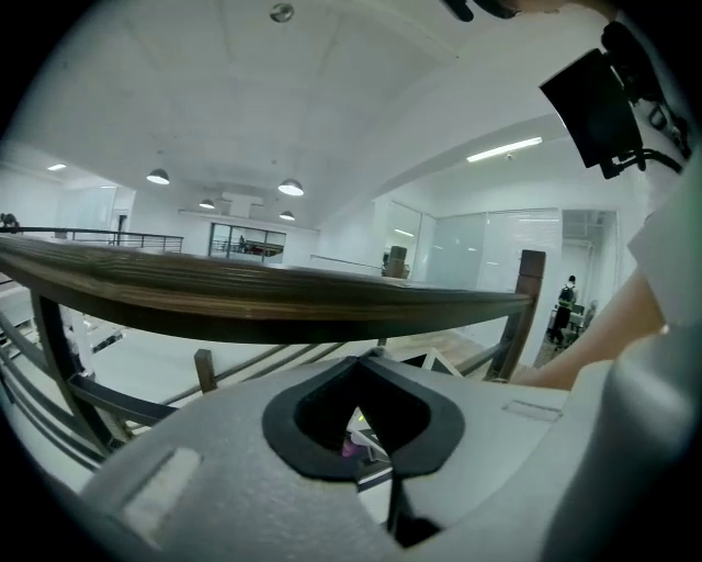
The range from the camera to pixel (439, 181) is 3.40 m.
In terms of distance to the camera, between pixel (298, 231) and pixel (454, 239) the larger belongs to pixel (298, 231).
Of pixel (294, 229) and pixel (233, 356), the shallower in depth is pixel (233, 356).
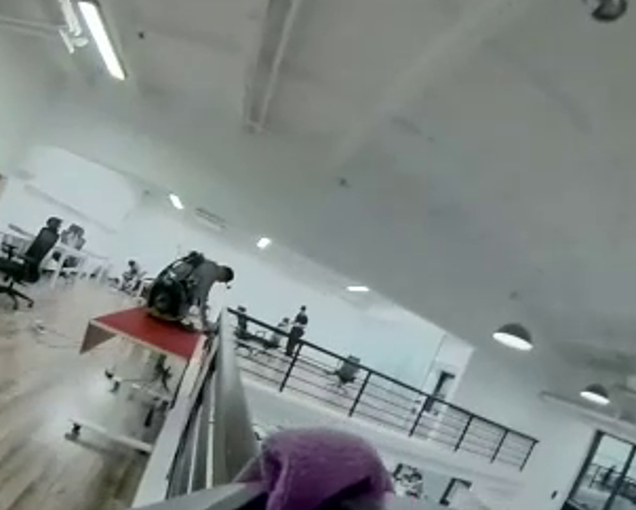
The range from the camera to pixel (388, 264) is 4.95 m.
In terms of distance to the camera, between pixel (32, 401) and pixel (203, 163) the larger belongs to pixel (203, 163).
Of pixel (302, 167) and pixel (569, 401), the shallower in depth is pixel (302, 167).
